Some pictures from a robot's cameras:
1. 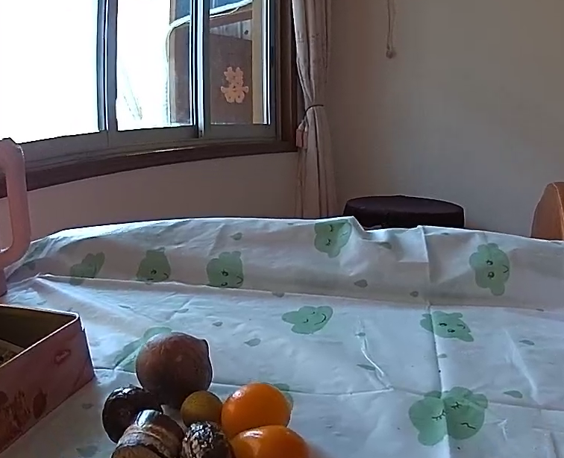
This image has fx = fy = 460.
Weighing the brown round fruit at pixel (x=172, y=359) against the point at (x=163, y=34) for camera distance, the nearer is the brown round fruit at pixel (x=172, y=359).
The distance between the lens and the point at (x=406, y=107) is 2508mm.
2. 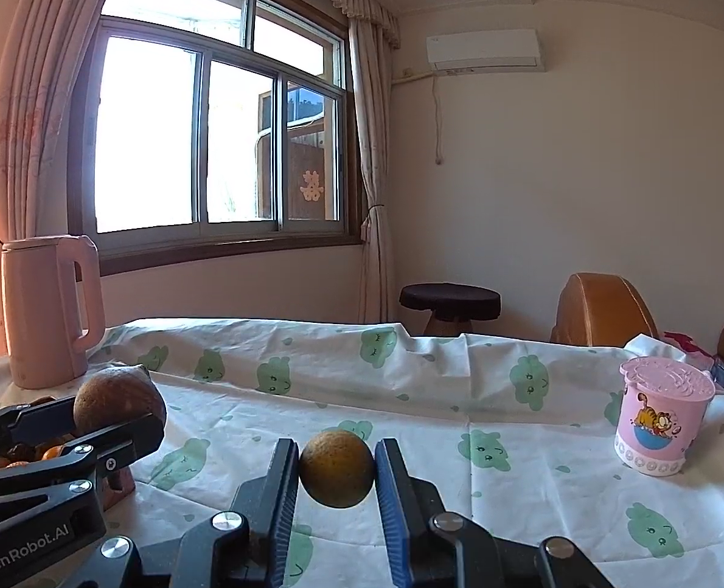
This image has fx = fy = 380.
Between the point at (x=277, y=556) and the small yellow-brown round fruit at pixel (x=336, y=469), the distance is 41mm.
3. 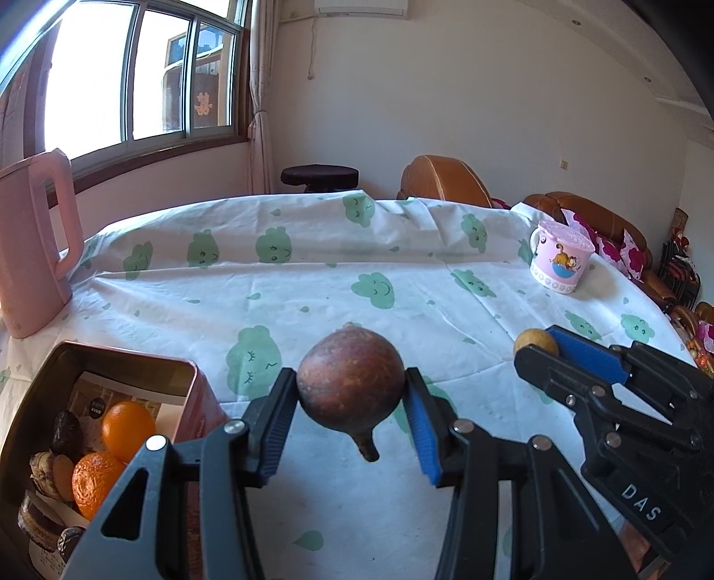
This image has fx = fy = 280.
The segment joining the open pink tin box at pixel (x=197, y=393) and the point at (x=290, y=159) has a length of 2494mm.
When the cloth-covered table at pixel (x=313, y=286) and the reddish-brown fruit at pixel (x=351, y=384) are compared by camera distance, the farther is the cloth-covered table.
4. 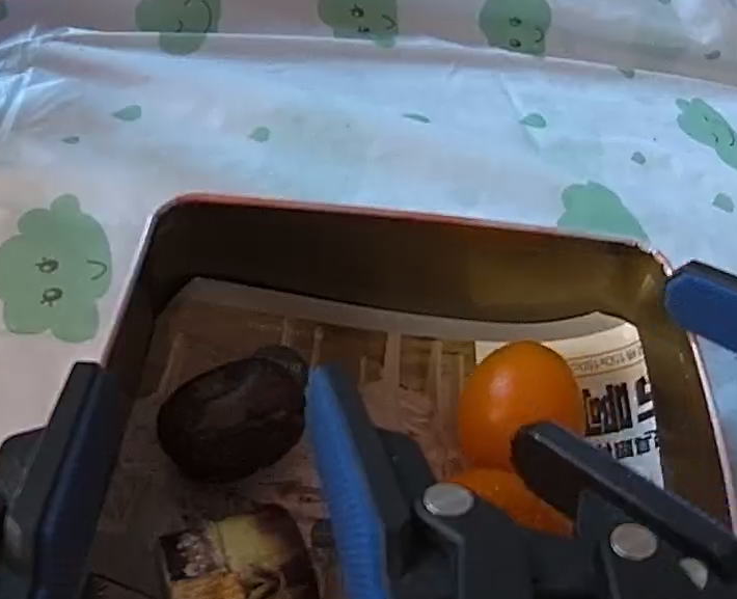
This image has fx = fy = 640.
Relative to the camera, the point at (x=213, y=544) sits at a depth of 120mm.
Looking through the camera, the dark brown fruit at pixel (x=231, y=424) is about 146mm away.
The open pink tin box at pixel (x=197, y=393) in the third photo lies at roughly 119mm from the camera.
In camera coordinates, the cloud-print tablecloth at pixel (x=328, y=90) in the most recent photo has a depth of 279mm.
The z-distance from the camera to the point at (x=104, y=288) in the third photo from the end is 1082mm.
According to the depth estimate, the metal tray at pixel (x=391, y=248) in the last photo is 178mm from the camera.
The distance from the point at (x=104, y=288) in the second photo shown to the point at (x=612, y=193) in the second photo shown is 2659mm.
